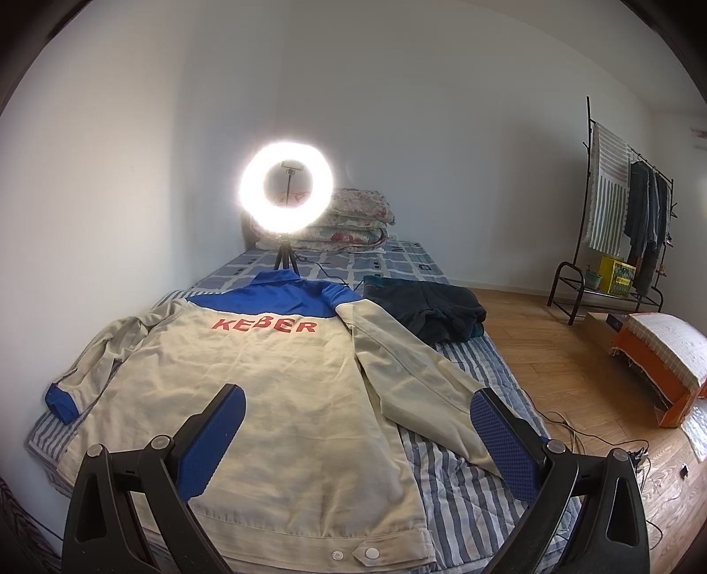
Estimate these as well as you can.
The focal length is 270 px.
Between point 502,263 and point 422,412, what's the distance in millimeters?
around 2009 mm

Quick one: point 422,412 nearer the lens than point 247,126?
yep

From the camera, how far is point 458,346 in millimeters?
around 599 mm

